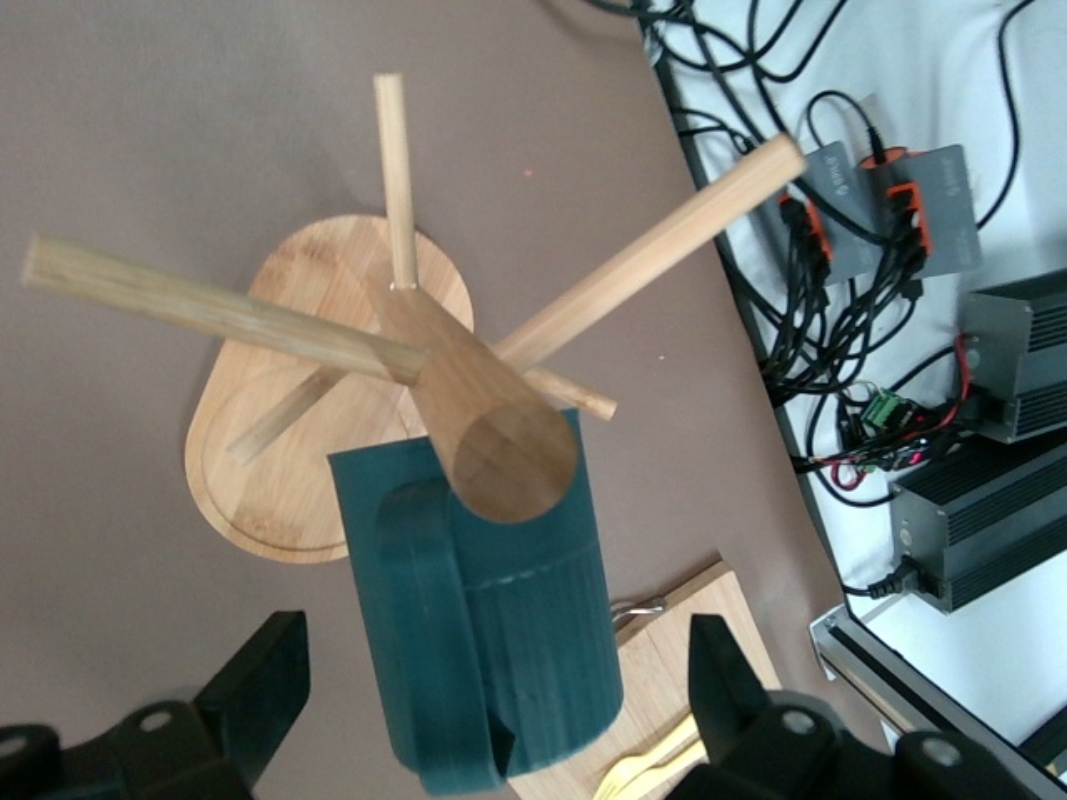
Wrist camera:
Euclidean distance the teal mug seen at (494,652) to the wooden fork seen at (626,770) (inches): 18.2
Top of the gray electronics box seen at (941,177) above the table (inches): 2.0
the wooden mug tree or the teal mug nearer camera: wooden mug tree
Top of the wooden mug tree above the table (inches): 11.5
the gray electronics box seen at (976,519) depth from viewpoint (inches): 21.2
